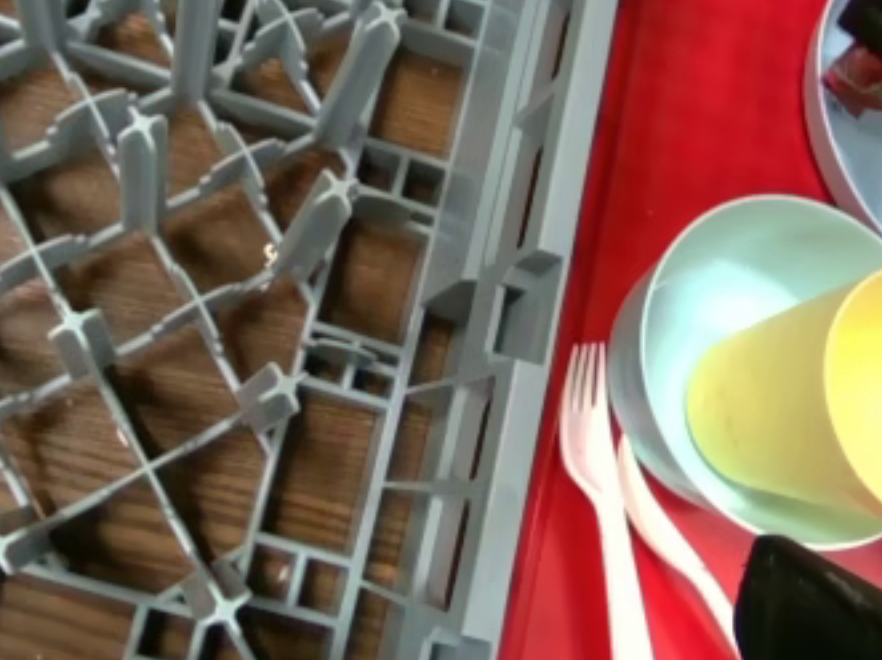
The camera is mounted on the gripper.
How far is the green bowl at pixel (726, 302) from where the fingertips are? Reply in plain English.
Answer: The distance from the fingertips to the green bowl at pixel (726, 302) is 0.288 m.
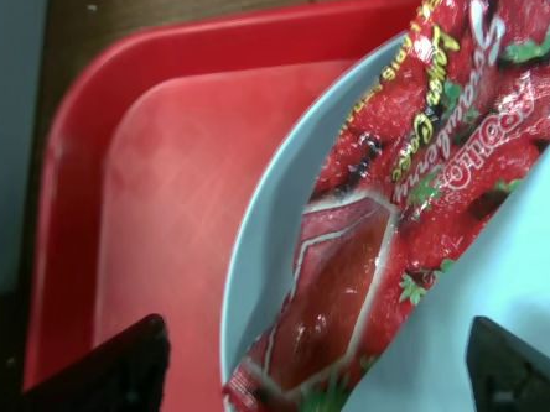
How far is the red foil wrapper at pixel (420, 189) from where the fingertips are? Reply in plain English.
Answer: The distance from the fingertips to the red foil wrapper at pixel (420, 189) is 0.044 m.
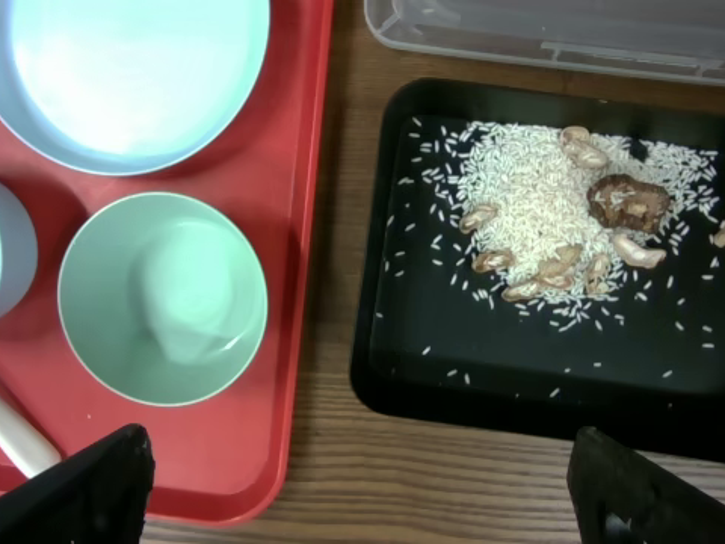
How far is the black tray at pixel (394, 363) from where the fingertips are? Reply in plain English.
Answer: The distance from the fingertips to the black tray at pixel (394, 363) is 0.218 m.
